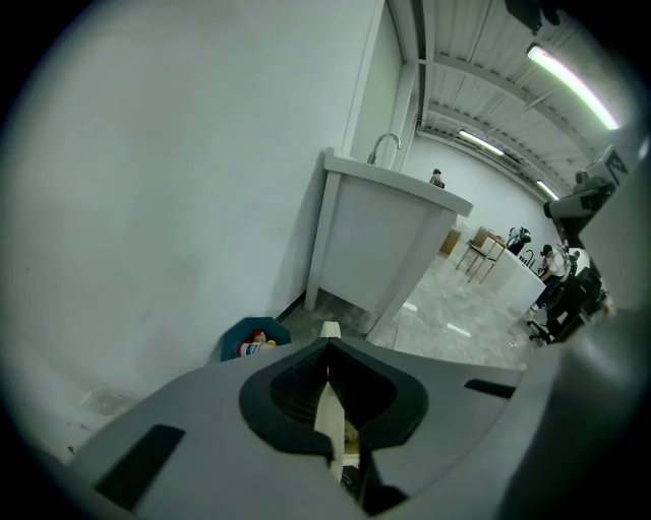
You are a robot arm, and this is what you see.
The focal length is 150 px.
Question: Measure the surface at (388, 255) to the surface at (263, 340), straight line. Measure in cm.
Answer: 55.6

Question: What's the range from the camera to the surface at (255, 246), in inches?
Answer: 16.0

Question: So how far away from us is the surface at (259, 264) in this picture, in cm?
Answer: 45.1

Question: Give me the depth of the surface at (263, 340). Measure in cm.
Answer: 47.8

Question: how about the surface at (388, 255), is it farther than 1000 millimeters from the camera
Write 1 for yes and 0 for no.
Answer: 0

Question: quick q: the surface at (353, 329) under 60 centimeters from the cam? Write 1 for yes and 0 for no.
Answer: 0

